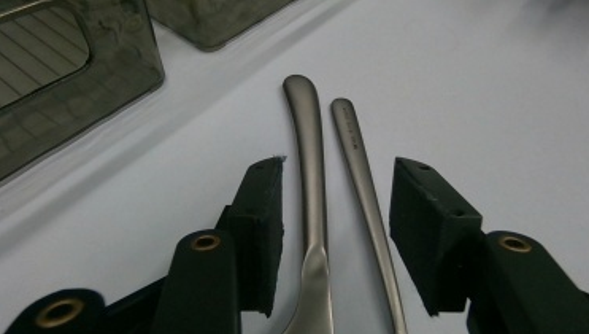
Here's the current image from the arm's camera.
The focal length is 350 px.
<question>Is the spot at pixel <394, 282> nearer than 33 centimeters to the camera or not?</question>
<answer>Yep</answer>
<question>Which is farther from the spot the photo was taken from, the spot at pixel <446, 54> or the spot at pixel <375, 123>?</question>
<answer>The spot at pixel <446, 54></answer>
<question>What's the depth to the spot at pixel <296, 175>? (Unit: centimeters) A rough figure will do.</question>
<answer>17 centimeters</answer>
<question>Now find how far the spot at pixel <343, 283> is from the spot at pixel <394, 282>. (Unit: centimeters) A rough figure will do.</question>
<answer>2 centimeters</answer>
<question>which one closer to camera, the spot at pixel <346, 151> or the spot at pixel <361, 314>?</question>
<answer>The spot at pixel <361, 314></answer>
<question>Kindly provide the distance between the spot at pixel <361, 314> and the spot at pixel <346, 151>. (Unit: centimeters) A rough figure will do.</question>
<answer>8 centimeters</answer>
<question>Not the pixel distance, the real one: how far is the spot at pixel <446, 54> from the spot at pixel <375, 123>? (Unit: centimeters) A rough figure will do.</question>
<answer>9 centimeters</answer>
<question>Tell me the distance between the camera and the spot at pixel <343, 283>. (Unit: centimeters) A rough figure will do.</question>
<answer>14 centimeters</answer>
